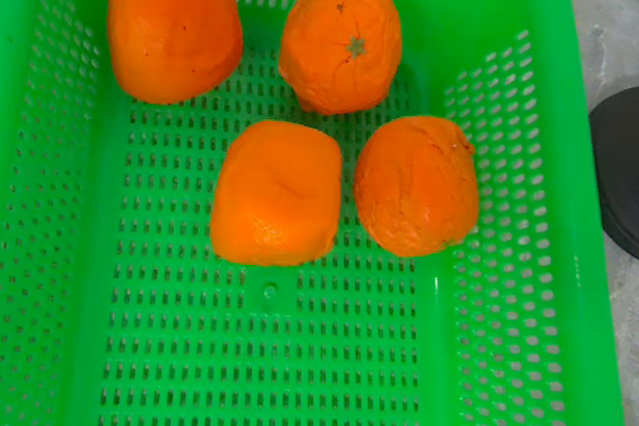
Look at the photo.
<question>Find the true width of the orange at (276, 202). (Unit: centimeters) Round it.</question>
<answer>To fit around the orange at (276, 202), the fingers should spread 6 centimeters.</answer>
